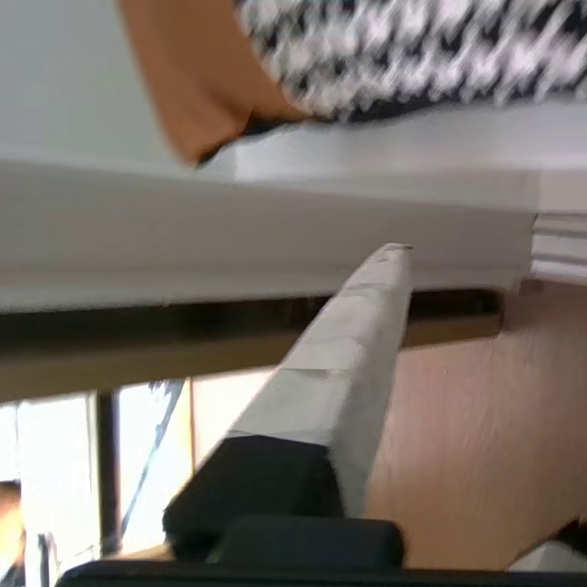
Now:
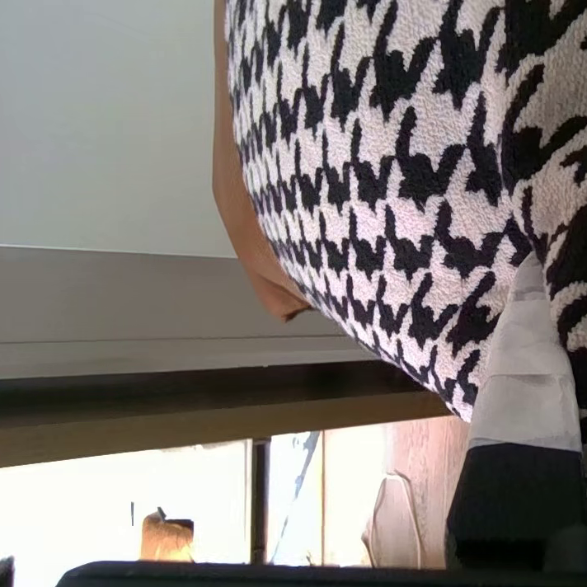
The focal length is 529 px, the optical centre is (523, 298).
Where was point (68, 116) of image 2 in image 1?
out of view
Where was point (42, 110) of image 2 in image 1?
out of view
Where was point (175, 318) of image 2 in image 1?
[54, 244]
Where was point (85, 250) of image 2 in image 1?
out of view
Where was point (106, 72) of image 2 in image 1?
out of view
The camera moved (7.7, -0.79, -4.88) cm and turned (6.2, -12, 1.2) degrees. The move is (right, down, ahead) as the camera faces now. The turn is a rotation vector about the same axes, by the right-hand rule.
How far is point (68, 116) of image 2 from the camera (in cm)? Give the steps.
Same point in image 1: out of view, so can't triangulate
Estimated depth ≈ 47.3 cm
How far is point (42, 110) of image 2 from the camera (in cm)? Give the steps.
Same point in image 1: out of view, so can't triangulate
Estimated depth ≈ 46.3 cm
